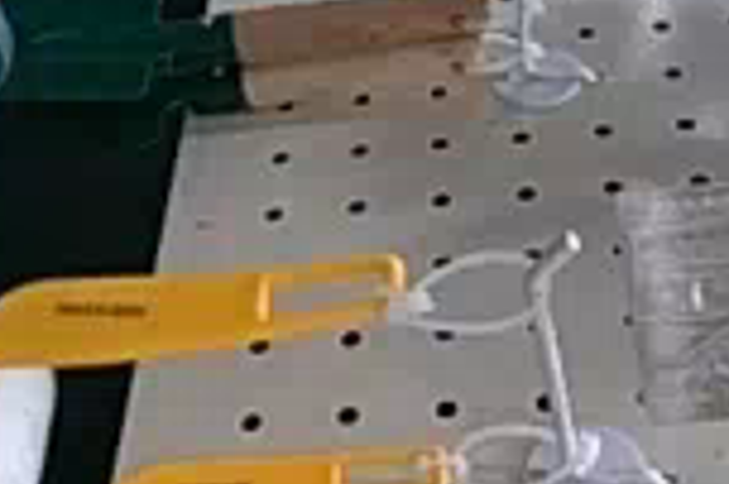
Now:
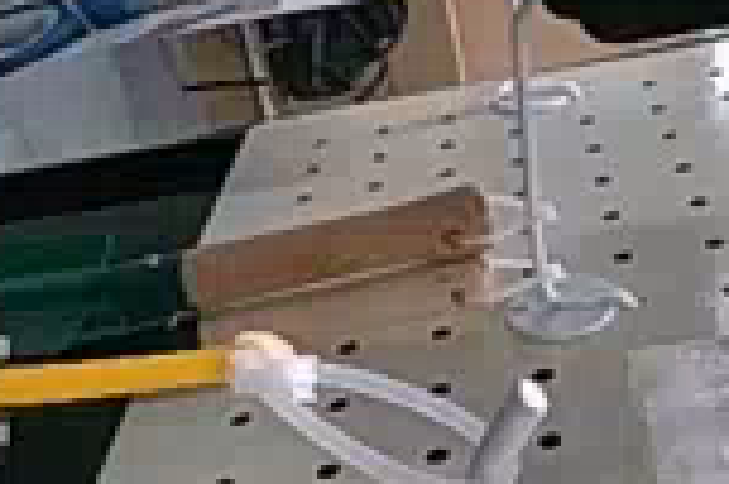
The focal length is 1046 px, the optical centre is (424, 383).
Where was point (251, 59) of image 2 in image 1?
out of view
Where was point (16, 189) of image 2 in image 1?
out of view
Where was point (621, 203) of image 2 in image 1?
out of view
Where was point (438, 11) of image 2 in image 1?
out of view
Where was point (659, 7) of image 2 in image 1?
out of view
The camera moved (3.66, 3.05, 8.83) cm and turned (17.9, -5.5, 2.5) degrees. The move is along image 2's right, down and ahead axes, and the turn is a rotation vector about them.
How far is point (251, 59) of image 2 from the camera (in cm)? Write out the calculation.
Same point in image 1: out of view, so can't triangulate
Depth: about 240.4 cm
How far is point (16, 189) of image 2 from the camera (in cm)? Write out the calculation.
Same point in image 1: out of view, so can't triangulate
Depth: about 52.7 cm
